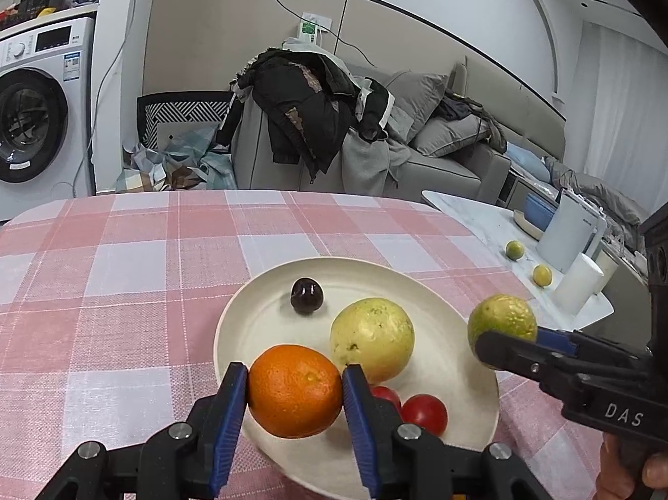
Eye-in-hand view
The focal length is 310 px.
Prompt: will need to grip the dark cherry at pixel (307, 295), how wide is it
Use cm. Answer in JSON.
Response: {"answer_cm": 2.5}

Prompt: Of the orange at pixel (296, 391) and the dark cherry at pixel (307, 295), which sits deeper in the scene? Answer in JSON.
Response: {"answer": "dark cherry"}

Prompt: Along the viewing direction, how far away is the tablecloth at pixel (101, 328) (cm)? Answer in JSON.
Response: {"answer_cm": 19.3}

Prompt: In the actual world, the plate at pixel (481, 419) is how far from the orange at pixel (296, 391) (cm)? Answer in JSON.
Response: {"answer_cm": 14.5}

